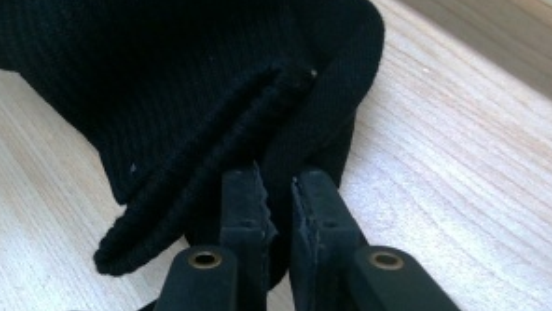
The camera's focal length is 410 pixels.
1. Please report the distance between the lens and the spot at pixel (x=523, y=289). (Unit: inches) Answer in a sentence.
Relative to the camera, the spot at pixel (x=523, y=289) sits at a depth of 4.4 inches.
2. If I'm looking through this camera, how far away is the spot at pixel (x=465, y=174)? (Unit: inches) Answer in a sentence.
The distance from the camera to the spot at pixel (x=465, y=174) comes out to 4.9 inches.
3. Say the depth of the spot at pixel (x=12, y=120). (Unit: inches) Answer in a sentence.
Along the camera's viewing axis, the spot at pixel (x=12, y=120) is 6.2 inches out.
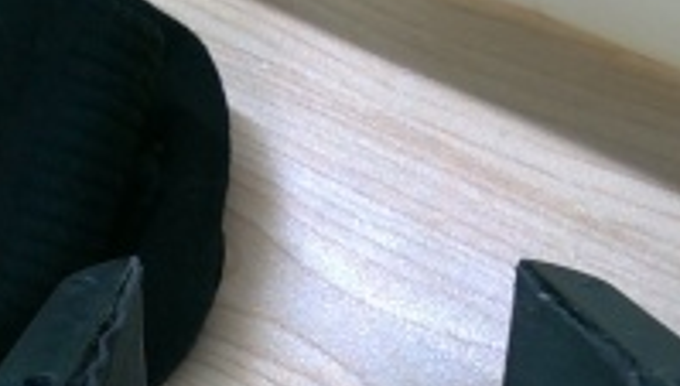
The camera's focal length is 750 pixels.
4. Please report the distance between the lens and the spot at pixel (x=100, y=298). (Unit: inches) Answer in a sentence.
Relative to the camera, the spot at pixel (x=100, y=298) sits at a depth of 3.1 inches.
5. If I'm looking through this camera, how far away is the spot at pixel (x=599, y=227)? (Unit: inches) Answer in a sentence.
The distance from the camera to the spot at pixel (x=599, y=227) comes out to 5.8 inches.
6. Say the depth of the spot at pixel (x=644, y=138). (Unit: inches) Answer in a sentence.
Along the camera's viewing axis, the spot at pixel (x=644, y=138) is 6.1 inches out.
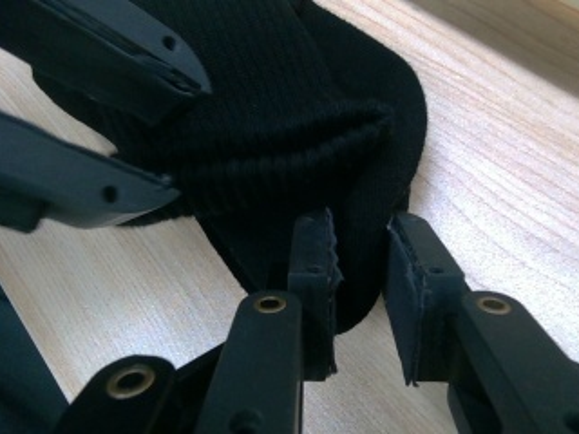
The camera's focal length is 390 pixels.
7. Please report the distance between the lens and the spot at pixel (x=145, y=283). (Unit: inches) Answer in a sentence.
Relative to the camera, the spot at pixel (x=145, y=283) sits at a depth of 5.9 inches.
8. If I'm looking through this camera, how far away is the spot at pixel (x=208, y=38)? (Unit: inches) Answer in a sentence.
The distance from the camera to the spot at pixel (x=208, y=38) comes out to 5.0 inches.
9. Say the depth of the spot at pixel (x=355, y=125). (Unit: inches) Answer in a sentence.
Along the camera's viewing axis, the spot at pixel (x=355, y=125) is 4.0 inches out.
